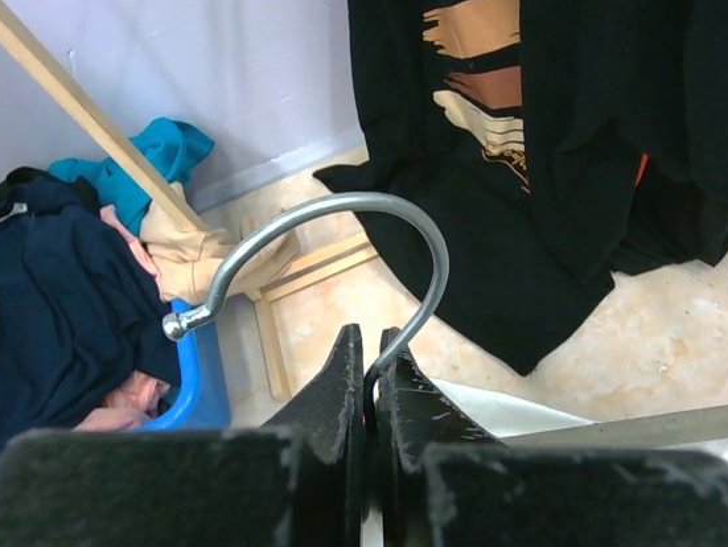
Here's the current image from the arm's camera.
- depth gap the surface at x=225, y=45 vs the surface at x=505, y=451: 60.0 cm
- depth gap the surface at x=86, y=161 vs the surface at x=580, y=267: 18.4 cm
- depth gap the surface at x=48, y=126 vs the surface at x=724, y=105: 40.0 cm
- the surface at x=580, y=267 ↔ the surface at x=505, y=451 distance: 47.8 cm
- the surface at x=48, y=126 ↔ the surface at x=251, y=342 distance: 37.6 cm
- straight-line distance the surface at x=724, y=105 to the surface at x=225, y=45: 55.5 cm
- depth to the surface at x=251, y=342: 61.8 cm
